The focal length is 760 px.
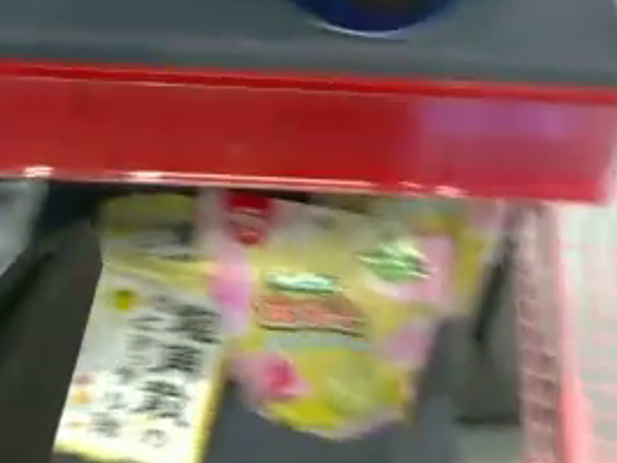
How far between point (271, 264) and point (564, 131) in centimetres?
28.5

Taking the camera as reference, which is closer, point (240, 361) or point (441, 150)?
point (441, 150)

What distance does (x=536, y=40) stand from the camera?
0.254 m

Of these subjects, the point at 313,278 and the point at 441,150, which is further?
the point at 313,278

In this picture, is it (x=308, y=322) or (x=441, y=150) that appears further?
(x=308, y=322)

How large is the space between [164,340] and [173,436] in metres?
0.081

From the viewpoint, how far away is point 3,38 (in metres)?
0.254

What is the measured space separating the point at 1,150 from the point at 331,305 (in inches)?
11.29

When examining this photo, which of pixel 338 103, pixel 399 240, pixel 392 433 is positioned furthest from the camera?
pixel 392 433

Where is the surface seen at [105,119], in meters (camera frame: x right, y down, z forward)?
(-0.067, -0.037, 0.257)

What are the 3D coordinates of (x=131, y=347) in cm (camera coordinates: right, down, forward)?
(-14.4, 9.5, 62.0)

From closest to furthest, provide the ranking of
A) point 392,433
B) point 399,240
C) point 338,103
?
point 338,103 → point 399,240 → point 392,433

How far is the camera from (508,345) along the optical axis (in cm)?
116.5

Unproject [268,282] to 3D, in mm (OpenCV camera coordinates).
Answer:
(-27, 35, 515)

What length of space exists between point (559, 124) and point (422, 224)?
0.784 ft

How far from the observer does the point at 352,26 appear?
0.254 meters

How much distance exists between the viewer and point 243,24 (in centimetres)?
25.8

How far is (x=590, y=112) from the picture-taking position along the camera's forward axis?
0.251 meters

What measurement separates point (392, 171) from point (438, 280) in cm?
23.4

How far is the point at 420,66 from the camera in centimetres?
24.9

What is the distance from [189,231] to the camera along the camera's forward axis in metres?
0.703

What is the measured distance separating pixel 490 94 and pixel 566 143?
3.2cm

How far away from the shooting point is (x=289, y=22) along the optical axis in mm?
260
